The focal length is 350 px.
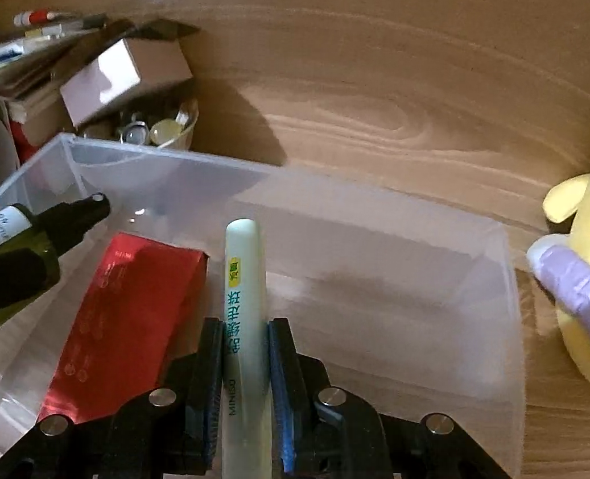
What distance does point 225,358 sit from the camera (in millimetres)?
105

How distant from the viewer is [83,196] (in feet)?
0.670

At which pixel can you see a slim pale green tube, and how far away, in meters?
(244,321), 0.112 meters

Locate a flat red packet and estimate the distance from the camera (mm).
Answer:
(128, 315), 155 mm

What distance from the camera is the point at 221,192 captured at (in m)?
0.172

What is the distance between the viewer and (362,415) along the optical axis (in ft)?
0.237

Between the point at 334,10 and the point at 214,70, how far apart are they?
103mm

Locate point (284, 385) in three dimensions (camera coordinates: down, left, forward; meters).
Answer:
(0.037, 0.002, 0.084)

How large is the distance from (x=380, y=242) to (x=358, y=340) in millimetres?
54

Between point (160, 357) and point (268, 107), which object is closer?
point (160, 357)

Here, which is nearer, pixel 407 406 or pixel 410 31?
pixel 407 406

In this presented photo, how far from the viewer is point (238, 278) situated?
0.121 metres

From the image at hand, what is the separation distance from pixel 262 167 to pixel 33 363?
169 millimetres

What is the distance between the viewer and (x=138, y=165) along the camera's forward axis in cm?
17.3

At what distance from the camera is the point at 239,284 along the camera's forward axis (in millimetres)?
119

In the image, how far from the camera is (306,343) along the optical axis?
0.178 m

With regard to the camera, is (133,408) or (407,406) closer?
(133,408)

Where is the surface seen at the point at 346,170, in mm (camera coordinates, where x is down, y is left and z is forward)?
(-54, -42, 272)

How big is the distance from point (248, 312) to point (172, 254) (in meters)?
0.079
